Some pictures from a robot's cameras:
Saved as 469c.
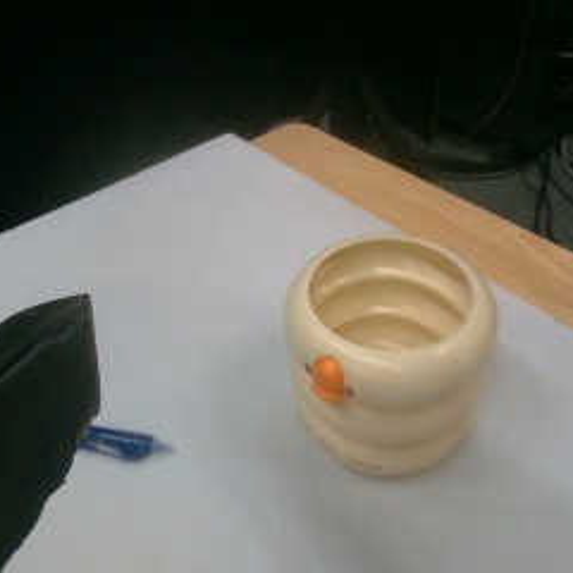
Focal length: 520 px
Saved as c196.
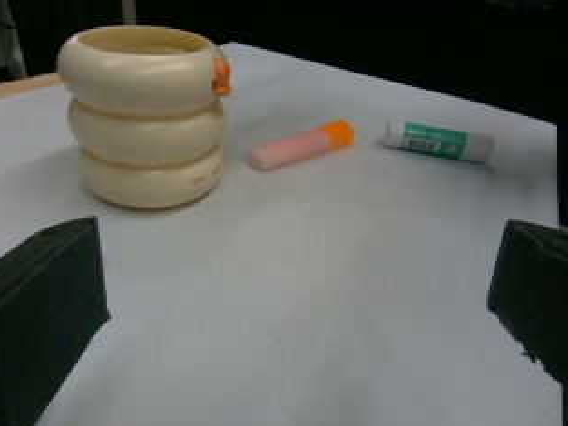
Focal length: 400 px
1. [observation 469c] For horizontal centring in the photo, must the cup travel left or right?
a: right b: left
b
